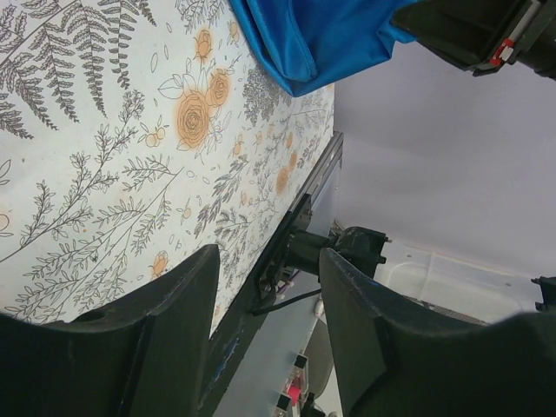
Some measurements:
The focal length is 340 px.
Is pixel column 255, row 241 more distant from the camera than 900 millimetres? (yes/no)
no
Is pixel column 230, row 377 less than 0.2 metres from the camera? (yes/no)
no
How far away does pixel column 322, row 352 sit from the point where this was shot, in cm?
Looks like 107.6 centimetres.
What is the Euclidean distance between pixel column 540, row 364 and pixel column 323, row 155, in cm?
roughly 62.3 centimetres
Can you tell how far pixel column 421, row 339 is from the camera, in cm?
Maybe 4.8 centimetres.
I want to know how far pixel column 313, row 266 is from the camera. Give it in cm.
51.2 centimetres or so.
